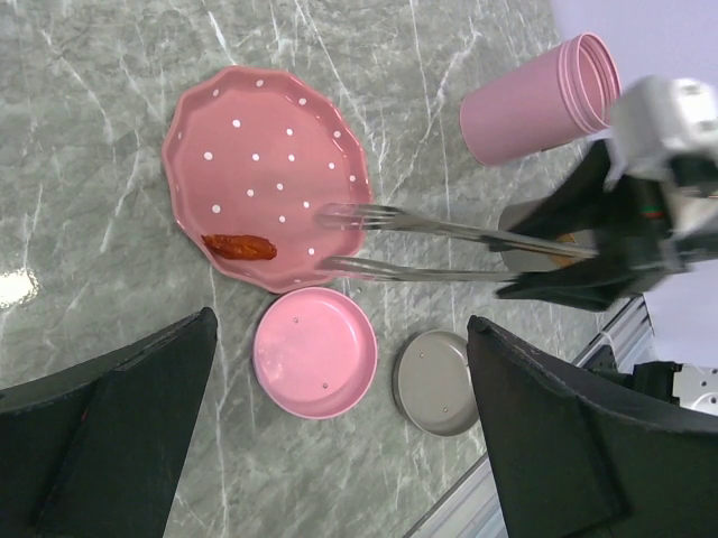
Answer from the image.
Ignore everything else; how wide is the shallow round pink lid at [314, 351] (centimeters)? 11.2 cm, roughly.
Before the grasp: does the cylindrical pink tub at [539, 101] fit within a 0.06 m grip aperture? nope
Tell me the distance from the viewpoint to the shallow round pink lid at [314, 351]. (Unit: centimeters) 39.8 cm.
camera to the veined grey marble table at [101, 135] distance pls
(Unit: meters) It's about 0.321 m away.
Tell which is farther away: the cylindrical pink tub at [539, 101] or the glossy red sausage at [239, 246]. The cylindrical pink tub sits farther back.
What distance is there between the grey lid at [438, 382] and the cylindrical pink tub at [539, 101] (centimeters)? It's about 33.3 cm.
